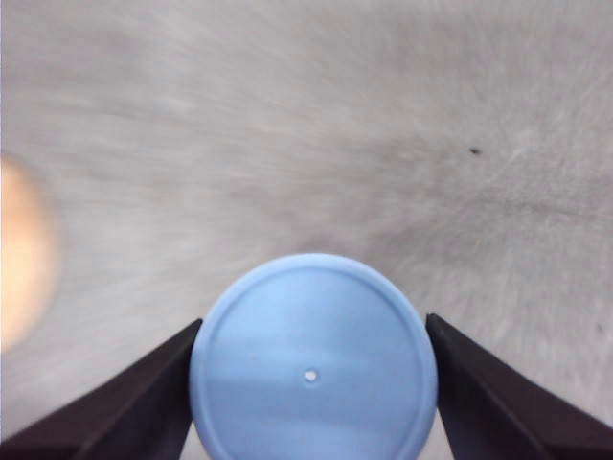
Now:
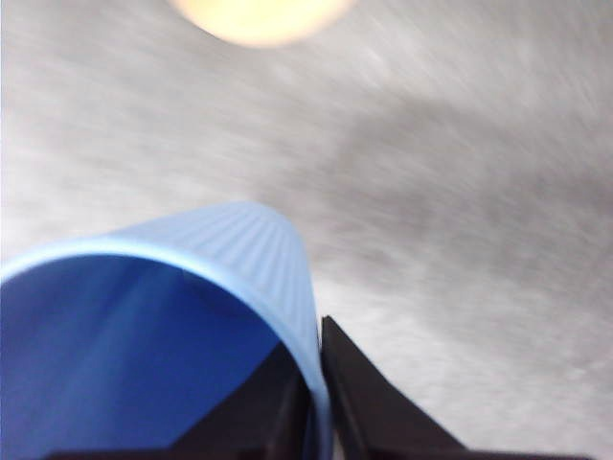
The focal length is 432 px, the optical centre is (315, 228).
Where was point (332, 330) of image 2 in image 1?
on the gripper
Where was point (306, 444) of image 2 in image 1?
on the gripper
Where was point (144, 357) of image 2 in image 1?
out of view
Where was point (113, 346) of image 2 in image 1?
out of view
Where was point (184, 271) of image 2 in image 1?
out of view
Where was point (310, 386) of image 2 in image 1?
on the gripper
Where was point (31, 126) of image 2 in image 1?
out of view
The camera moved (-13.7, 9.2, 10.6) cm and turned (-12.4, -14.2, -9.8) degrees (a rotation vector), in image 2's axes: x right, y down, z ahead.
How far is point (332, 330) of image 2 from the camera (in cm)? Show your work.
Match in image 1: it moves with the camera, so can't triangulate
Depth ≈ 11.5 cm
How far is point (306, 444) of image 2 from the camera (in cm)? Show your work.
Match in image 1: it moves with the camera, so can't triangulate
Depth ≈ 9.7 cm
